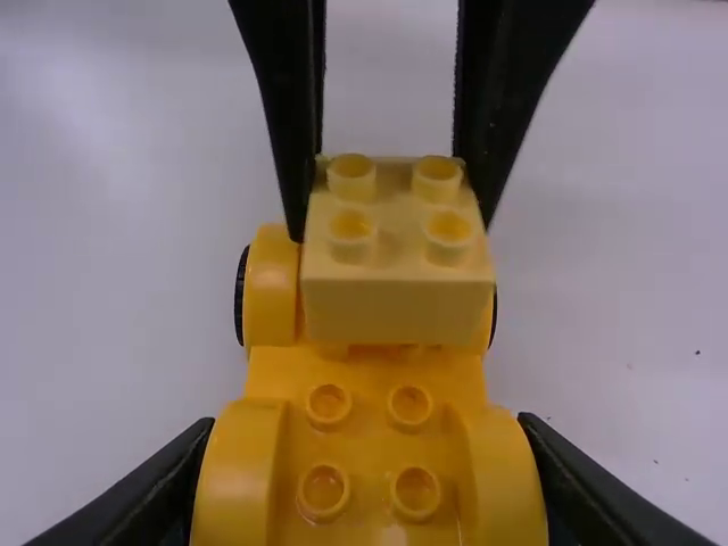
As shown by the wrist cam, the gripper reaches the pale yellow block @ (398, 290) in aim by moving up.
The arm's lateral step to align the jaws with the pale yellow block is 0.5 cm to the right.
